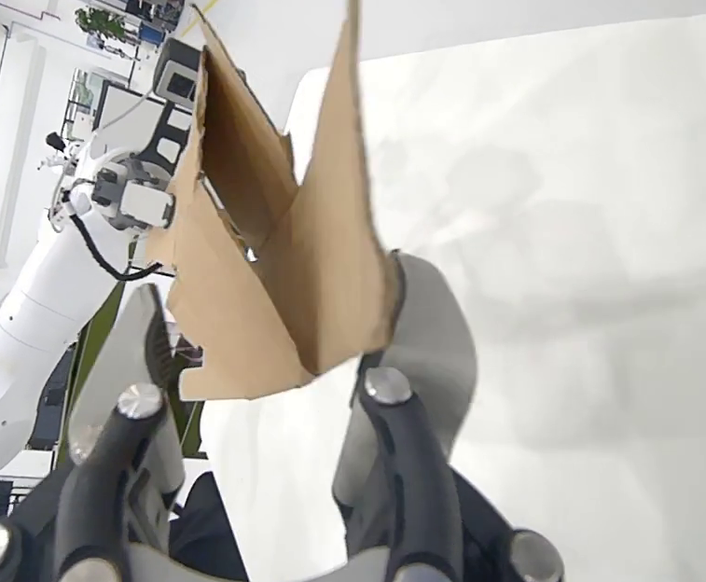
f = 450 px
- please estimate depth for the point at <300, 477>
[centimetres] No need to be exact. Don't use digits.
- Forty-six centimetres.
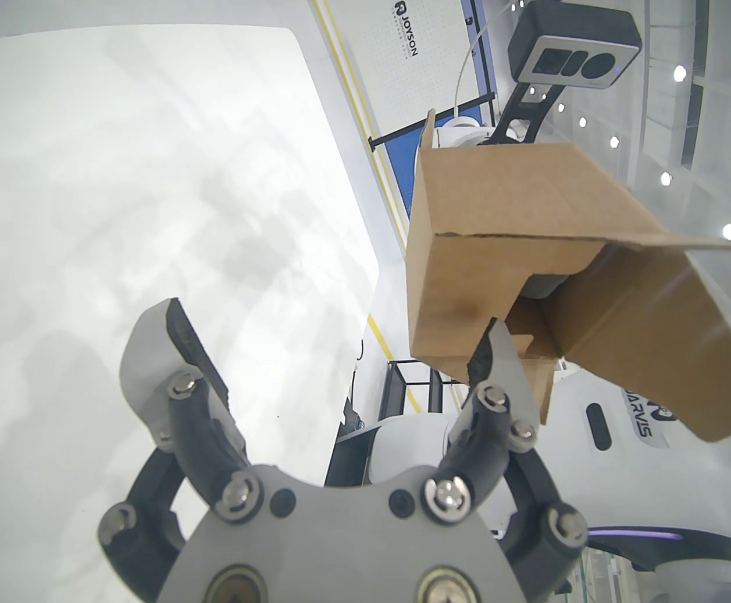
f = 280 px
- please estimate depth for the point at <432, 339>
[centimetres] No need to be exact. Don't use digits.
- Fourteen centimetres.
